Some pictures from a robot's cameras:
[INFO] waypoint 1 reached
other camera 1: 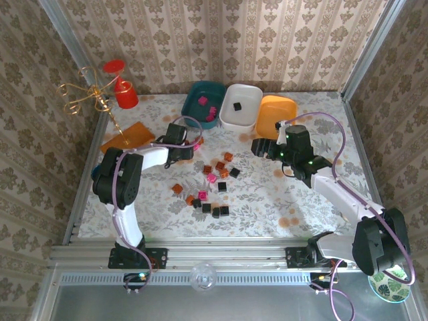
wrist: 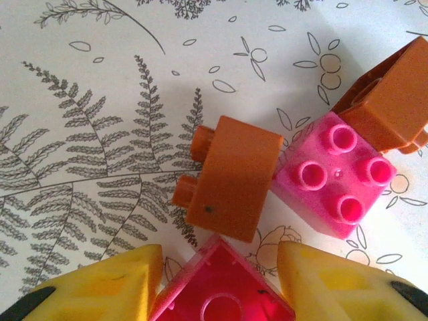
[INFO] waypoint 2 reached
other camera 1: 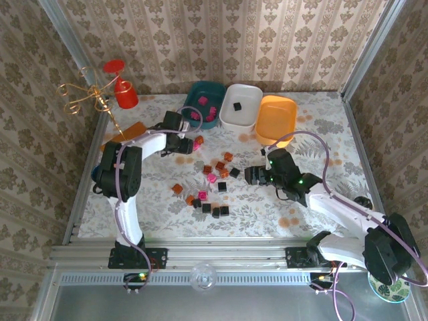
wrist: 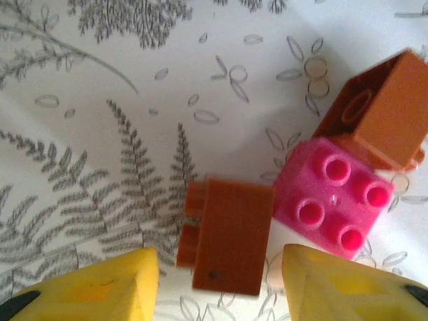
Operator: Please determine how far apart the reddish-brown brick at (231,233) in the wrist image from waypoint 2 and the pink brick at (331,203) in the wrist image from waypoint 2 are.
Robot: I'd say 0.037 m.
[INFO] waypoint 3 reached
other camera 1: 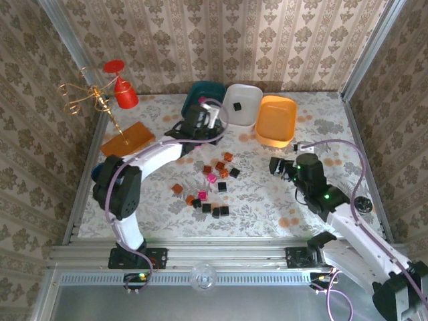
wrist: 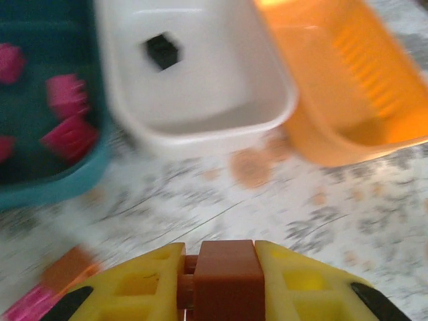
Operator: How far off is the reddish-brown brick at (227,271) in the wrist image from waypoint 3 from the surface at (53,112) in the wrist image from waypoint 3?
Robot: About 0.266 m apart.
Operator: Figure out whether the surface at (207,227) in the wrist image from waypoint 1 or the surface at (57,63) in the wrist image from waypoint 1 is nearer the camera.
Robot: The surface at (207,227) in the wrist image from waypoint 1 is nearer the lens.
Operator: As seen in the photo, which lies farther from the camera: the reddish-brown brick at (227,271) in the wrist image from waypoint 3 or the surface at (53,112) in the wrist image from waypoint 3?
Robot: The surface at (53,112) in the wrist image from waypoint 3 lies farther out.
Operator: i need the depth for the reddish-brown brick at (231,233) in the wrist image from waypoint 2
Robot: Its depth is about 0.074 m.
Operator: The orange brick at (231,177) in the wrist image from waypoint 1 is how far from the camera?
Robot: I'd estimate 0.071 m.
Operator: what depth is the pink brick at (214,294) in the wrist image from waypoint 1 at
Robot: 0.075 m from the camera.
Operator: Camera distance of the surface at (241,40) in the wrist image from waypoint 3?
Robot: Somewhere near 0.319 m.
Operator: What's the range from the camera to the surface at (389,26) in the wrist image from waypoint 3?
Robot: Estimated at 0.436 m.
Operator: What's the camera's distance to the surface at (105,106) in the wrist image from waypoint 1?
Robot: Depth: 0.102 m.
